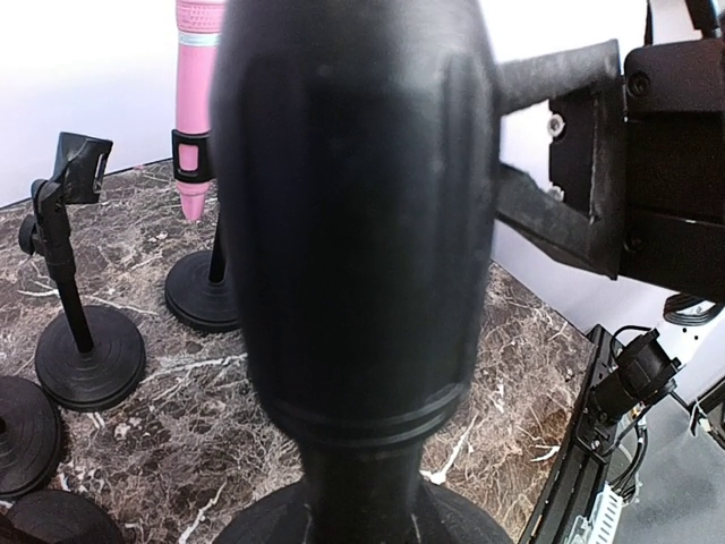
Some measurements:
Comparing pixel [401, 286] and pixel [604, 336], the smaller distance from the camera belongs to pixel [401, 286].
Comparing pixel [51, 450] and pixel [602, 475], the smaller distance from the camera belongs to pixel [51, 450].
Comparing pixel [543, 160] and pixel [641, 342], the smaller distance from the camera belongs to pixel [641, 342].
The camera's distance to pixel [488, 476] comes out to 348 mm.
